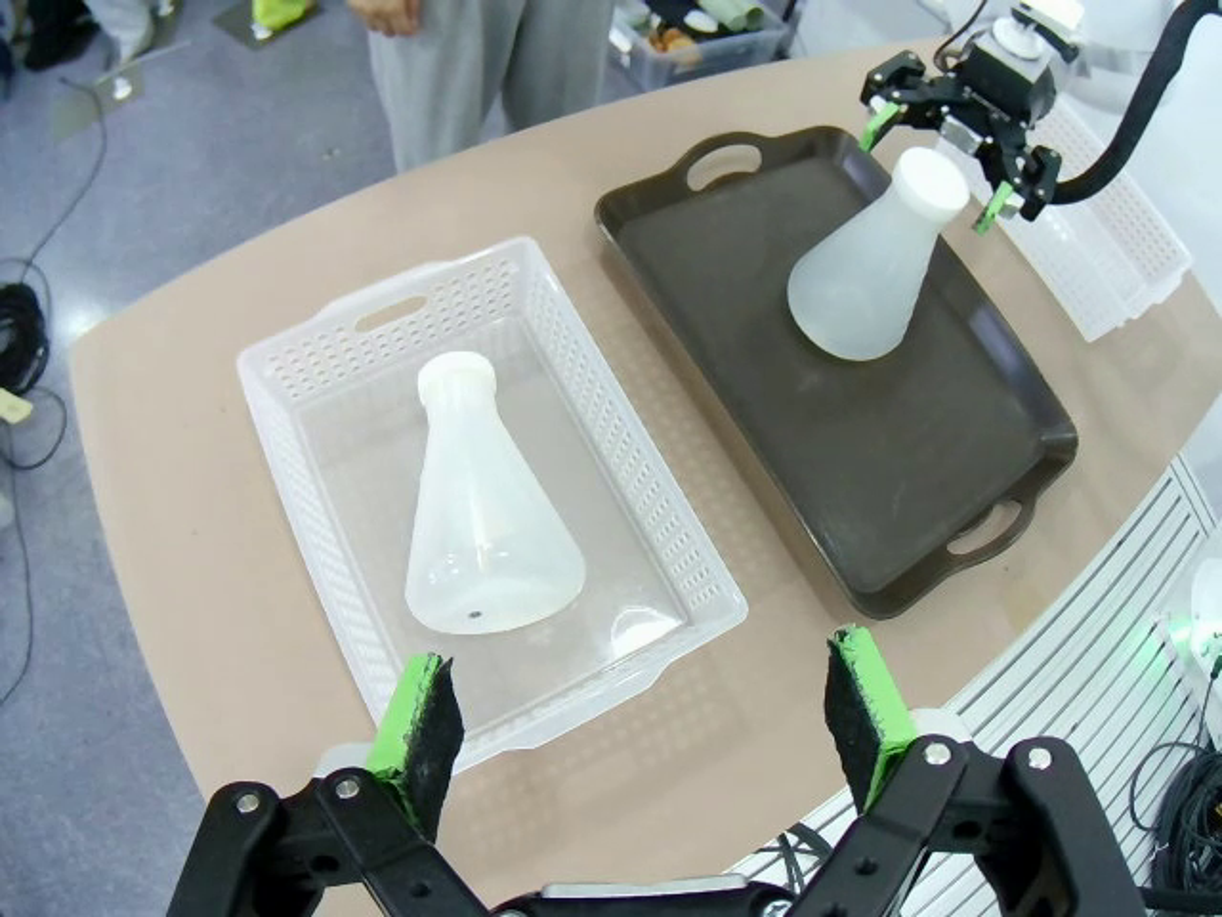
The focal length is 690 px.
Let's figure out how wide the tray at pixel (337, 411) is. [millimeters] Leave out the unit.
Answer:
211
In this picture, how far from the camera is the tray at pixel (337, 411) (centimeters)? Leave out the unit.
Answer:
46.8
